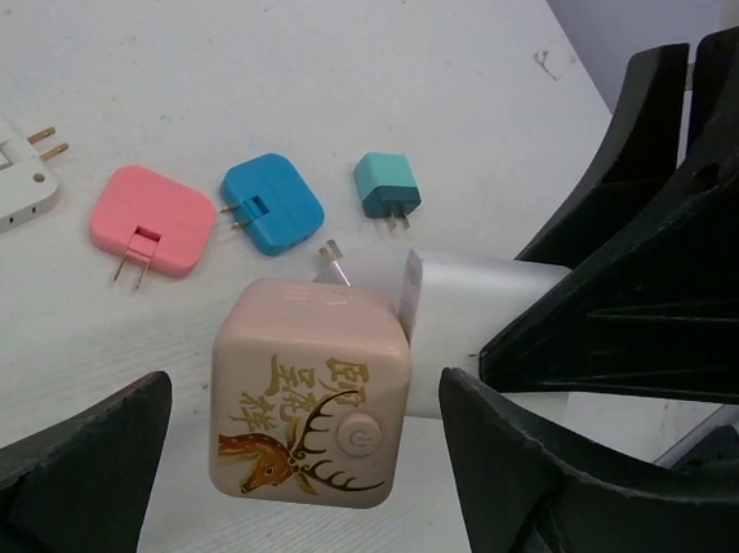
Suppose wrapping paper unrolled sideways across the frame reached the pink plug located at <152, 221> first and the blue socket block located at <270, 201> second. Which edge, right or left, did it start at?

left

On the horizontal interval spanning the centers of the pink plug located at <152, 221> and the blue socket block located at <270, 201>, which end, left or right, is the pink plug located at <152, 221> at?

left

